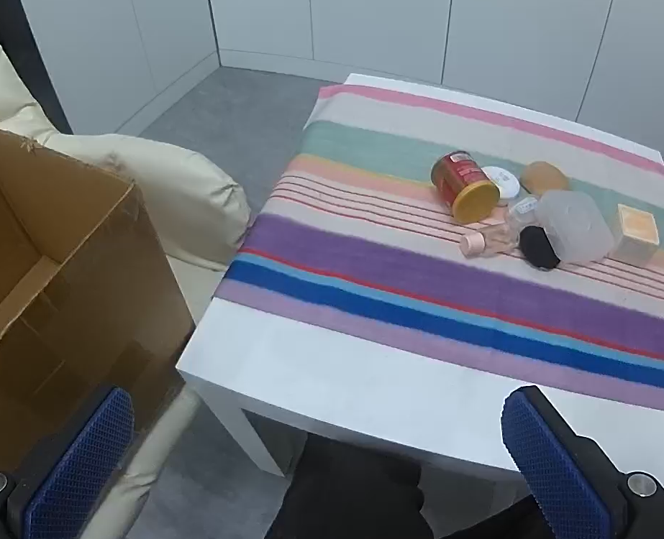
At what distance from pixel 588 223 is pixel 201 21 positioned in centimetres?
154.6

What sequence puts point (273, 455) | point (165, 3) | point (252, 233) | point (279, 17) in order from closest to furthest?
point (252, 233) → point (273, 455) → point (165, 3) → point (279, 17)

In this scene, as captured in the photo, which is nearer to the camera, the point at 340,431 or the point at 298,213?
the point at 340,431

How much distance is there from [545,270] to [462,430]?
0.657 ft

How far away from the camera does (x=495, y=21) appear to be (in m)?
1.114

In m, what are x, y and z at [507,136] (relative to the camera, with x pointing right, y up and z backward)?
(0.250, 0.187, -0.572)

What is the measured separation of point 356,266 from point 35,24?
1.081m

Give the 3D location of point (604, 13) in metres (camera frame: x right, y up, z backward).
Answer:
(0.788, 0.725, -0.926)

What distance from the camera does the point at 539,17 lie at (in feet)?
3.405

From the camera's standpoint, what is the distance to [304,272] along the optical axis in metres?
0.436

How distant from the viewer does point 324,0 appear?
1.280 m

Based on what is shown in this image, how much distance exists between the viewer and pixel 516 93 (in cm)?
127.2

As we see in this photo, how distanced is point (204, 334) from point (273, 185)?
33.56 inches

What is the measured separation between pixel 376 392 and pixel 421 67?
1.284 meters

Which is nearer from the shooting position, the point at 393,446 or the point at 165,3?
the point at 393,446

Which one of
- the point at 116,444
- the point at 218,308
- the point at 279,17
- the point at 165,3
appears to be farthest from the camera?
the point at 279,17

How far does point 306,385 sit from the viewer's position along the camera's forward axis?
0.366 m

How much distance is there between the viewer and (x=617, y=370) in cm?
35.8

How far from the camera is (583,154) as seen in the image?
556 mm

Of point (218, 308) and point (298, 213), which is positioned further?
point (298, 213)

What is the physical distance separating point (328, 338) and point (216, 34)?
5.214 ft

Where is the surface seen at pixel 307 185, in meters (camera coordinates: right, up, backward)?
(-0.028, 0.097, -0.507)

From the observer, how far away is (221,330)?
0.399 meters
